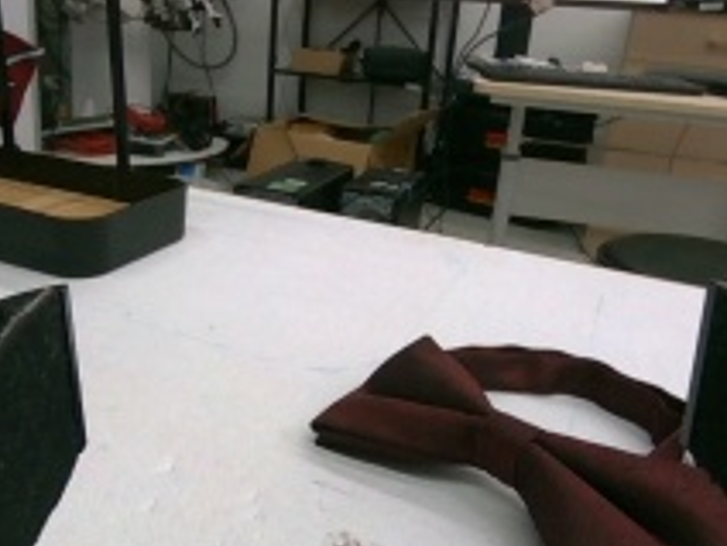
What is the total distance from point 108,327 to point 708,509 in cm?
22.2

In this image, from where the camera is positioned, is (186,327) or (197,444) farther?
(186,327)

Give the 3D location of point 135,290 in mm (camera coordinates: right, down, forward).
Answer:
(-106, 8, 339)

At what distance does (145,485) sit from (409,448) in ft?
0.256

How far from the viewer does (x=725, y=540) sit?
18.2cm

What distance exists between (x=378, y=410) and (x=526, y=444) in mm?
47

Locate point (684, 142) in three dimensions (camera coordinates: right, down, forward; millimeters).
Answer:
(919, -375, 2235)

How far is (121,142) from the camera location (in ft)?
1.419

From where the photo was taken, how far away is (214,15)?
2.987 m

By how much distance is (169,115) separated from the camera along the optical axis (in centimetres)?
318.3

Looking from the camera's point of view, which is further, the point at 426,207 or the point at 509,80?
the point at 426,207

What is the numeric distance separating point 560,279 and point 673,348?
0.085 metres

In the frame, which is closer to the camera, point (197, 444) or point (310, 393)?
point (197, 444)

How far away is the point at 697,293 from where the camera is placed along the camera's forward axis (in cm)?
40.9

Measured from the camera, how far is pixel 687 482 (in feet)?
0.641

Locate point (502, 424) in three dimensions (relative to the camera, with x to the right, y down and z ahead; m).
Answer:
(0.039, 0.043, 0.215)

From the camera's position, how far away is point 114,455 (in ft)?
0.717

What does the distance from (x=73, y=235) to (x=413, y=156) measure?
265.0 centimetres

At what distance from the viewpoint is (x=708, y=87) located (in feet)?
5.021

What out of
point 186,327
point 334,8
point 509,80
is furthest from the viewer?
point 334,8

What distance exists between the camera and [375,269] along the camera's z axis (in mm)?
397

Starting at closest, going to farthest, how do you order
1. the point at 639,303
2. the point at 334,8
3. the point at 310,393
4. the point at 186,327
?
the point at 310,393 < the point at 186,327 < the point at 639,303 < the point at 334,8
